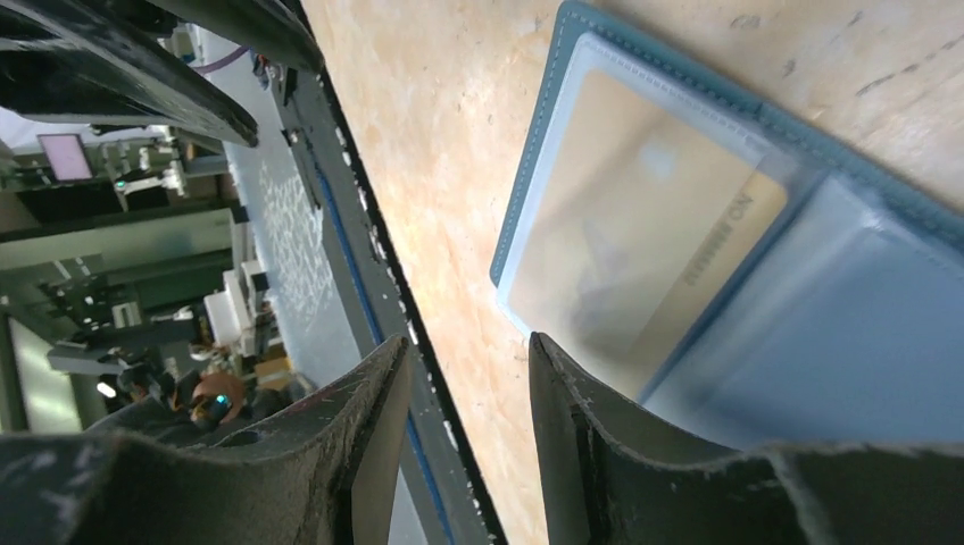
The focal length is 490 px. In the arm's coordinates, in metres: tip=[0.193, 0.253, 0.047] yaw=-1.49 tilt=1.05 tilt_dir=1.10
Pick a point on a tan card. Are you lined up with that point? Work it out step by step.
Tan card: at (647, 181)
Going straight down, the gripper lands at: (537, 320)
Offset right in the picture: about 0.036 m
Offset up in the picture: about 0.053 m
Picture right, in the arm's axes = (cos(yaw), sin(yaw)) = (cos(-1.49), sin(-1.49)) = (0.081, -0.997)
Picture up, in the arm's axes = (-sin(yaw), cos(yaw)) = (0.997, 0.081)
Move = offset right * picture right + offset up * picture up = 0.036 * (0.081, -0.997) + 0.053 * (0.997, 0.081) = (0.056, -0.032) m
New position = tip + move = (0.193, 0.253) + (0.056, -0.032) = (0.249, 0.221) m
Distance to move = sqrt(0.056^2 + (-0.032)^2) = 0.064 m
Lined up (within 0.02 m)? 0.064 >= 0.02, so no
